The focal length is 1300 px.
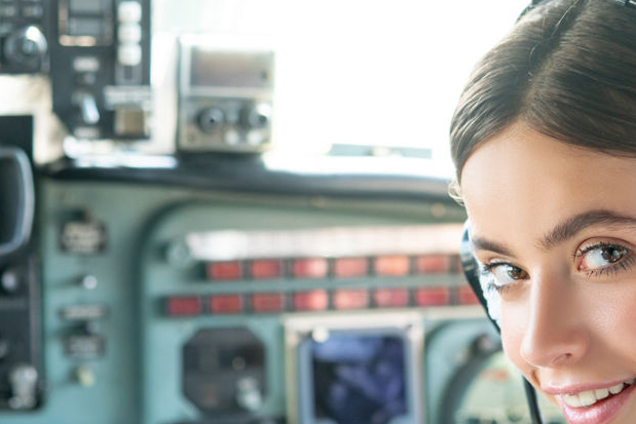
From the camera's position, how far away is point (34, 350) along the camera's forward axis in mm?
2818

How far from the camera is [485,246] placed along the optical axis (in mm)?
1229

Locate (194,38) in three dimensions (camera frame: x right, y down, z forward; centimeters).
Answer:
(-25, -36, 271)

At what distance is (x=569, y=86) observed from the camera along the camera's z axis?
3.79 ft

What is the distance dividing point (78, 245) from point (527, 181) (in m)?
1.85

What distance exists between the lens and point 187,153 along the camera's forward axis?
9.20 ft

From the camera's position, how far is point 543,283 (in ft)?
3.77

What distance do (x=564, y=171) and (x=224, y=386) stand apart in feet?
6.02

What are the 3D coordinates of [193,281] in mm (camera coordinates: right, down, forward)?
(-276, 155, 2875)

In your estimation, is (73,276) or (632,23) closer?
(632,23)

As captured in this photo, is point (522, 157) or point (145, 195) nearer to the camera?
point (522, 157)

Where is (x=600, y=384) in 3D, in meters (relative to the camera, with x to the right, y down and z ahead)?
(0.25, 0.15, 1.15)

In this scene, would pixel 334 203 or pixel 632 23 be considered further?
pixel 334 203

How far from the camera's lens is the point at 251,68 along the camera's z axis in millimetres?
2723

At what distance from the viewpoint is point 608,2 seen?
120 cm

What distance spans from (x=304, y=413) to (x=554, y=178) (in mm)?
1790

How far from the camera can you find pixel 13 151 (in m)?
2.62

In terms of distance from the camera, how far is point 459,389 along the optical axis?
2921mm

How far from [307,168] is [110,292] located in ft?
1.74

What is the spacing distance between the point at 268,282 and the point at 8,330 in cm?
58

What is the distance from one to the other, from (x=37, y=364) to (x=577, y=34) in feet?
6.25
